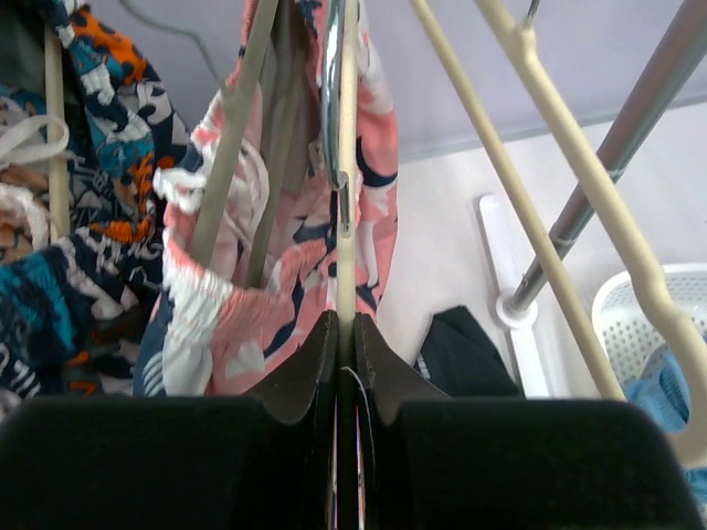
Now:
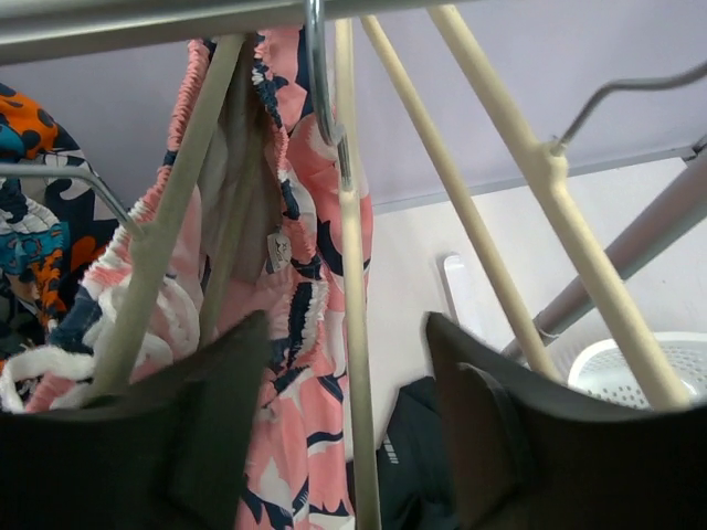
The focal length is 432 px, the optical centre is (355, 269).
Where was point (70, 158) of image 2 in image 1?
[154, 88]
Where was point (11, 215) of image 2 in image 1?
[116, 126]
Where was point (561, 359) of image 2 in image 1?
[591, 293]
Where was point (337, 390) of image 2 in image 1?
[371, 300]
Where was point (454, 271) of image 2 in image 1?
[490, 211]
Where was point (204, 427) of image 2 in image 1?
on the gripper
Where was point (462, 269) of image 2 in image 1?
[497, 209]
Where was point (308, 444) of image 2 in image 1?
hidden
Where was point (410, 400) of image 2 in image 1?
[442, 324]
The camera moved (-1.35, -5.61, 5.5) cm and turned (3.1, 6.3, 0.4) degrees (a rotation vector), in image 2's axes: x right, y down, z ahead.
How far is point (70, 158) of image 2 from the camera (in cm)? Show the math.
Match in image 1: (154, 88)
Lens distortion: small
Without the rotation = (154, 88) rotated by (-3.1, -6.3, -0.4) degrees = (97, 107)
Shift in y = 107 - 158 = -51 px
Pixels from centre = 107 - 269 = -162 px
Depth = (focal length * move down - pixels from centre * move ahead) / shift = (432 * (-5.61) - (-162) * 5.5) / (-51) = (-2423.52 - (-891)) / (-51) = -1532.52 / (-51) = 30.0 cm
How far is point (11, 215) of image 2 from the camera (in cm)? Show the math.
Match in image 1: (116, 126)
Lens distortion: small
Without the rotation = (116, 126) rotated by (-3.1, -6.3, -0.4) degrees = (53, 144)
Shift in y = 144 - 215 = -71 px
Pixels from centre = 144 - 269 = -125 px
Depth = (focal length * move down - pixels from centre * move ahead) / shift = (432 * (-5.61) - (-125) * 5.5) / (-71) = (-2423.52 - (-687.5)) / (-71) = -1736.02 / (-71) = 24.5 cm
